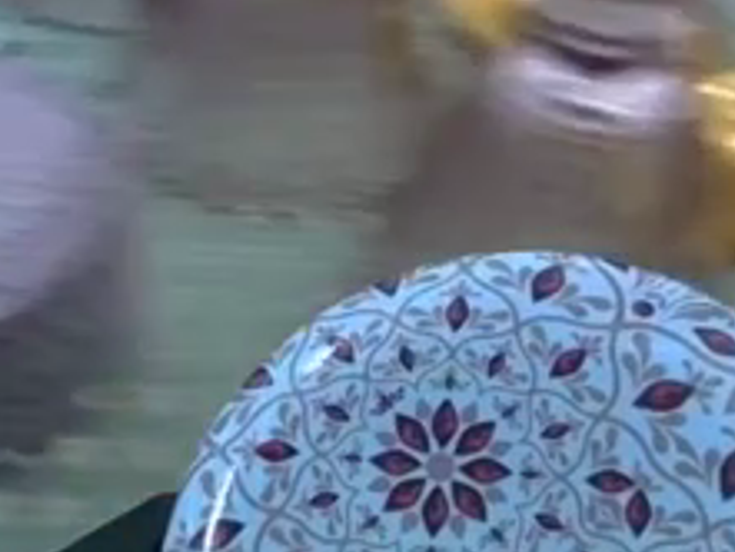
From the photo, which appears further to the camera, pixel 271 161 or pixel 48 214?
pixel 271 161

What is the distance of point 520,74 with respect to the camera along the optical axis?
6.86 inches

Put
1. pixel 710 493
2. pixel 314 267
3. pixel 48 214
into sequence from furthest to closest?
pixel 314 267, pixel 48 214, pixel 710 493

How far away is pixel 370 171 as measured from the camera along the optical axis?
22.0 cm

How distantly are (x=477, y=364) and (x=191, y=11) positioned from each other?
5.31 inches

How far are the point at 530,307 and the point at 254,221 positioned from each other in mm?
134

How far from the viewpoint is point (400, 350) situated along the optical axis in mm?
90

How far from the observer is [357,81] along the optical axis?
21.2 centimetres

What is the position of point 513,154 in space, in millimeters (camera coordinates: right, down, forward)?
(24, -20, 177)

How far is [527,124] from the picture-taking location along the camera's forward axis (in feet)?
0.570

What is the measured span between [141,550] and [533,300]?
39mm

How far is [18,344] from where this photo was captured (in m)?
0.149

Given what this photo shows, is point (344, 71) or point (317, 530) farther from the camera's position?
point (344, 71)

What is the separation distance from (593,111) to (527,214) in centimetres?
2.2

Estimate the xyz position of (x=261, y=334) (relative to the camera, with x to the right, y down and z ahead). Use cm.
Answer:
(-1.9, 1.1, 19.8)

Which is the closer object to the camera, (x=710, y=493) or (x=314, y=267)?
(x=710, y=493)

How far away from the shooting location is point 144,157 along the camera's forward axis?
0.219 metres

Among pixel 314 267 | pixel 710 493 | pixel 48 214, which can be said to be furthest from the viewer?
pixel 314 267

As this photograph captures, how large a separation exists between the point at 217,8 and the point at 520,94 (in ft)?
0.203

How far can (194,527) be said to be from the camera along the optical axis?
87 mm

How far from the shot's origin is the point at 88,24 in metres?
0.232

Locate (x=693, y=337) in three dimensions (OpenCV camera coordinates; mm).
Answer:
(27, 5, 88)
